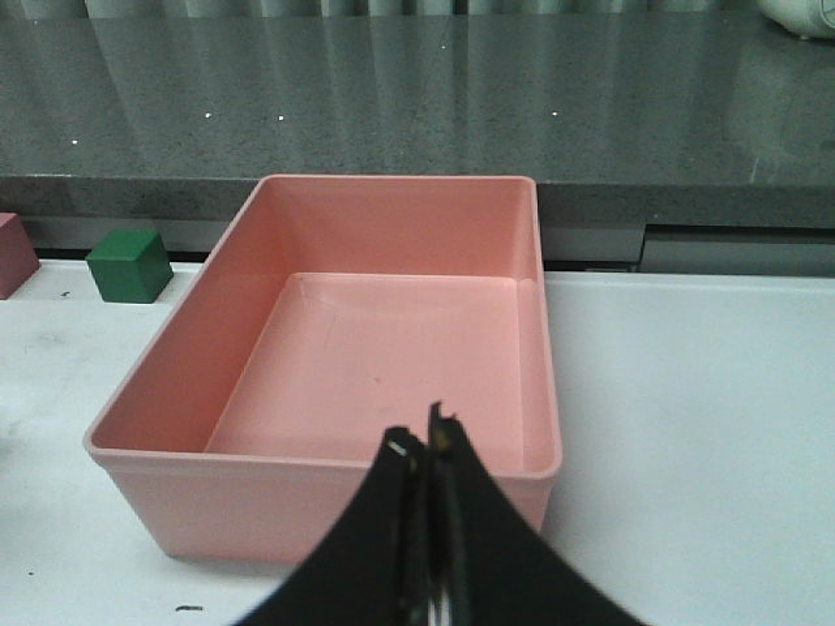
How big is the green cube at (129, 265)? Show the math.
True span ≈ 7.5 cm
Endpoints: (117, 229), (142, 303)
Span in pixels = √((142 − 117)² + (303 − 229)²) = 78 px
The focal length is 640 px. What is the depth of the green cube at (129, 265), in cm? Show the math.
Depth = focal length × true span ÷ span in pixels = 640 × 7.5 ÷ 78 = 61.5 cm
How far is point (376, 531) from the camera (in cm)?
7.9
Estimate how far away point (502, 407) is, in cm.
46.8
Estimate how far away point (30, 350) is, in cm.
54.9
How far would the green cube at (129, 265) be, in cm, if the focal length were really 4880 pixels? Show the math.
Depth = focal length × true span ÷ span in pixels = 4880 × 7.5 ÷ 78 = 469.2 cm
